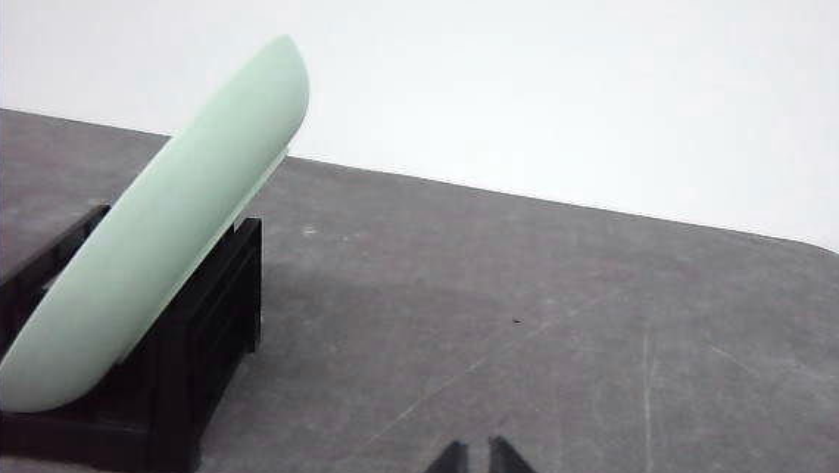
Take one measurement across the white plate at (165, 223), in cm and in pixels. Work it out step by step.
Physical span ≈ 17.1 cm
Edge pixels: (17, 410), (299, 55)
Span in the image = sqrt((299 - 17)^2 + (410 - 55)^2) = 453 px
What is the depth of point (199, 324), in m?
0.279
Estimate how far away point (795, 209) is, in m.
0.735
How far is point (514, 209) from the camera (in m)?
0.687
